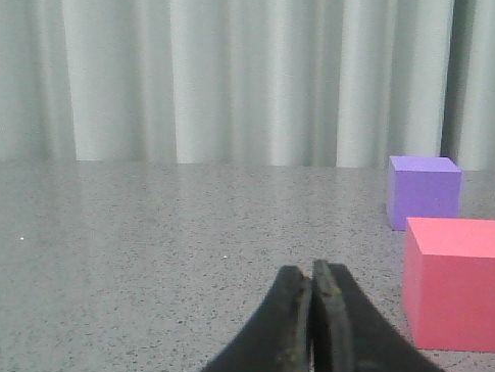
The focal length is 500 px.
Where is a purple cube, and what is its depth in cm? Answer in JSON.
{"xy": [424, 186], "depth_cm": 46.9}
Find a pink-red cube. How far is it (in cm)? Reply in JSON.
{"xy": [466, 268], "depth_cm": 27.9}
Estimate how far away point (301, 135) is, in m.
0.728
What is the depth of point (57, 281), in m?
0.371
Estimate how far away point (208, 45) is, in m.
0.697
